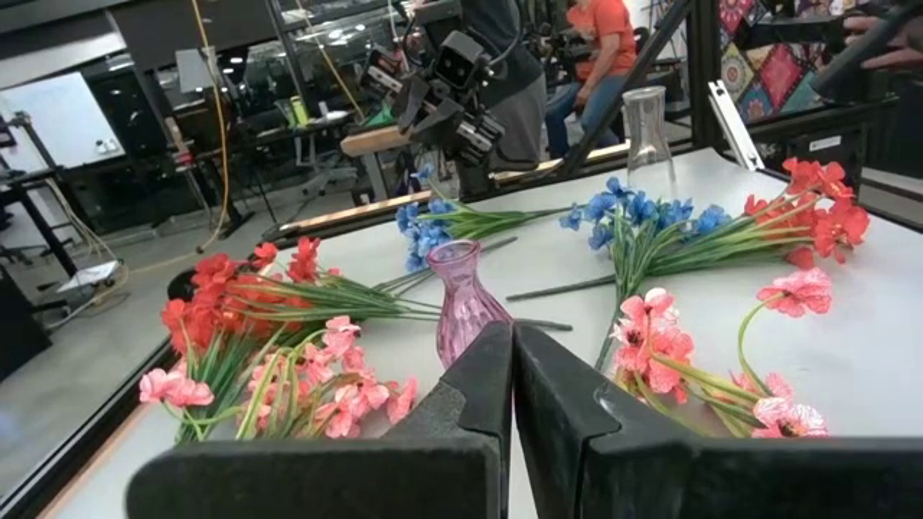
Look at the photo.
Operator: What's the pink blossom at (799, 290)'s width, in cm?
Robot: 2.5
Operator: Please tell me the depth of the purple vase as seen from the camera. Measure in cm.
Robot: 32.2
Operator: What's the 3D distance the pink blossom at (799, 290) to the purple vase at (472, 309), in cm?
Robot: 19.9
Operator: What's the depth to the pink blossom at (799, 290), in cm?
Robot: 27.3
